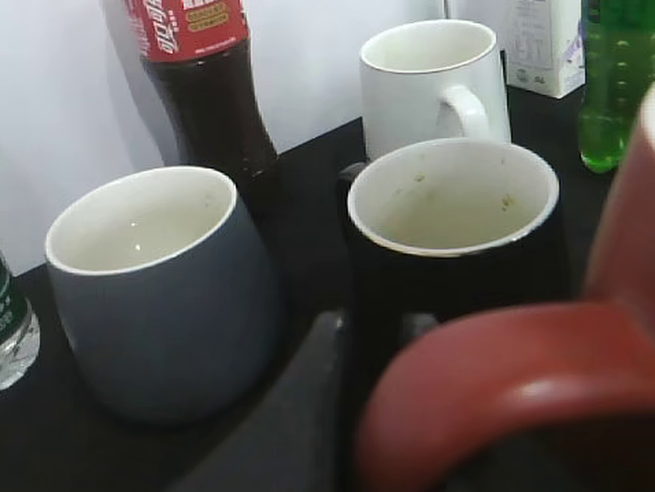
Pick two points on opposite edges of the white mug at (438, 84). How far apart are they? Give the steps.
Actual size ≈ 8.1 cm
Opposite edges: (362, 95), (504, 76)
Size in pixels = √((504 - 362)² + (95 - 76)²) = 143 px
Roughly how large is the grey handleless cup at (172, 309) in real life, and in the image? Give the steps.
Actual size ≈ 11.0 cm
Opposite edges: (120, 178), (214, 413)
Size in pixels = √((214 - 120)² + (413 - 178)²) = 253 px
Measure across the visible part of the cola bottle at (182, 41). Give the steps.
Actual size ≈ 5.7 cm
Opposite edges: (139, 52), (247, 25)
Size in pixels = √((247 - 139)² + (52 - 25)²) = 111 px
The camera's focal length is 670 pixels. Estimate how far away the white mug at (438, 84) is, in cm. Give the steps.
Distance = focal length × actual size / size in pixels = 670 × 8.1 / 143 = 38.0 cm
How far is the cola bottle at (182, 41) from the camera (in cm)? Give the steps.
Distance = focal length × actual size / size in pixels = 670 × 5.7 / 111 = 34.4 cm
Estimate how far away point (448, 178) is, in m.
0.291
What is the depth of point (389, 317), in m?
0.247
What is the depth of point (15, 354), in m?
0.316
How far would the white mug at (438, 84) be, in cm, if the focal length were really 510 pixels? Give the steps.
Distance = focal length × actual size / size in pixels = 510 × 8.1 / 143 = 28.9 cm
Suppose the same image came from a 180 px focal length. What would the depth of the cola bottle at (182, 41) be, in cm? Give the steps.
Distance = focal length × actual size / size in pixels = 180 × 5.7 / 111 = 9.2 cm
